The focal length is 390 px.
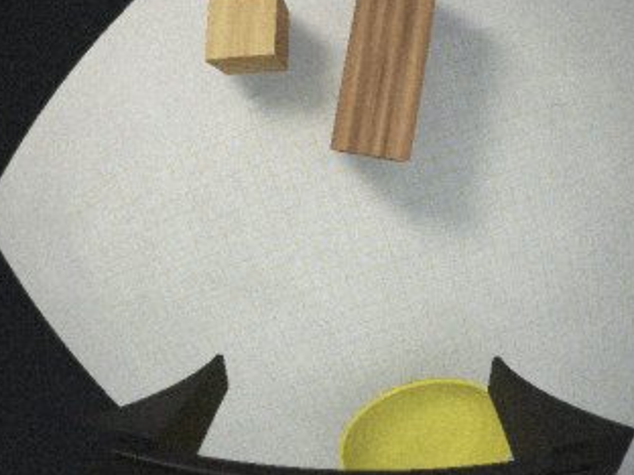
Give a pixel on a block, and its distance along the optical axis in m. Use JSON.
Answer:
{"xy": [387, 53], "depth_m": 0.162}

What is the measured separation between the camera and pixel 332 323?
0.797 feet

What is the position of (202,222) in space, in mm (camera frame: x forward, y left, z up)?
(238, 73, 10)

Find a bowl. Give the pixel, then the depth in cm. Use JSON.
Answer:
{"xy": [425, 429], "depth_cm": 25.0}

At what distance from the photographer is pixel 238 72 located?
21.3cm

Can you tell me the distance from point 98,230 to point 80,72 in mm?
116

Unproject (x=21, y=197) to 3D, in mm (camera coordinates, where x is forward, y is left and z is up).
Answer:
(252, 242, 31)

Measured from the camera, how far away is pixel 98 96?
230 millimetres

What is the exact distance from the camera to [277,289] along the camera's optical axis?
0.242m

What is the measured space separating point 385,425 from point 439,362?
0.203ft

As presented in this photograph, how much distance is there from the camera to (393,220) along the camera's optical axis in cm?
22.6

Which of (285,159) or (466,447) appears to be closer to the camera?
(285,159)

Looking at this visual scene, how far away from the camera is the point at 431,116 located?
0.695 feet

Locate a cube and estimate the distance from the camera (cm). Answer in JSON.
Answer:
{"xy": [248, 33], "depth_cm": 17.8}

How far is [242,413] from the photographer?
0.265m

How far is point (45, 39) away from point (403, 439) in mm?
1633

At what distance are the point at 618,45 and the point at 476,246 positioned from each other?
0.597 ft

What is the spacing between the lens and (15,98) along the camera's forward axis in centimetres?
113.4
